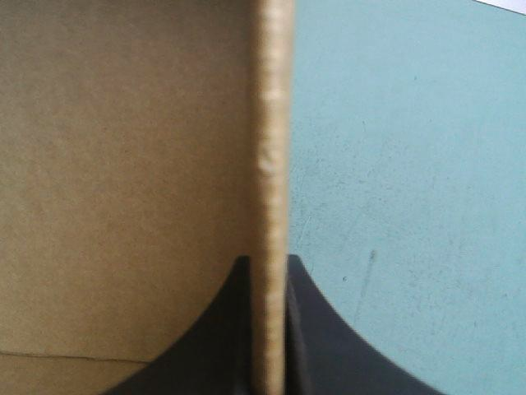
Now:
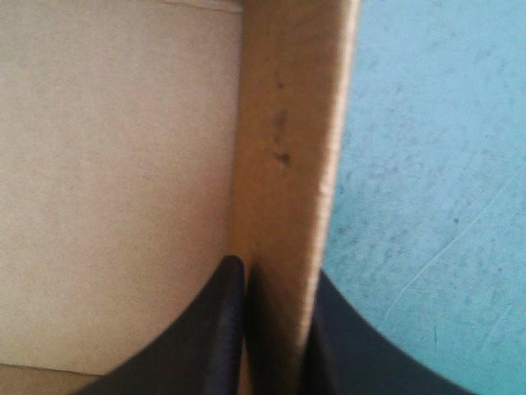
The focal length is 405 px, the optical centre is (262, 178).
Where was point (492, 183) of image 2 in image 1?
[292, 164]
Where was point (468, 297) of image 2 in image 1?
[290, 213]
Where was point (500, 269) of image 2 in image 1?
[302, 200]
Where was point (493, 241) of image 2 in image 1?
[296, 188]
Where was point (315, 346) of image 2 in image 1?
on the gripper
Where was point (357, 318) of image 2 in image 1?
on the gripper
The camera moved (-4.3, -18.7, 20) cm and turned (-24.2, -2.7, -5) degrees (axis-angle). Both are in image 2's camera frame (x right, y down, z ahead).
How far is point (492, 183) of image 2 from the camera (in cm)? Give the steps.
Same point in image 1: (292, 164)
Lens distortion: small
With the camera's turn undone = (292, 164) rotated by (24.2, 2.7, 5) degrees = (325, -17)
Shift in y = -17 - 183 = -200 px
Pixels from centre = -17 - 178 = -195 px
Depth = (focal length * move down - pixels from centre * move ahead) / shift = (405 * (-18.7) - (-195) * 20) / (-200) = (-7573.5 - (-3900)) / (-200) = -3673.5 / (-200) = 18.4 cm
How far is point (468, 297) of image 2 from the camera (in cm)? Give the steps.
Same point in image 1: (290, 213)
Lens distortion: small
With the camera's turn undone = (290, 213) rotated by (24.2, 2.7, 5) degrees = (316, 40)
Shift in y = 40 - 297 = -257 px
Pixels from centre = 40 - 178 = -138 px
Depth = (focal length * move down - pixels from centre * move ahead) / shift = (405 * (-18.7) - (-138) * 20) / (-257) = (-7573.5 - (-2760)) / (-257) = -4813.5 / (-257) = 18.7 cm
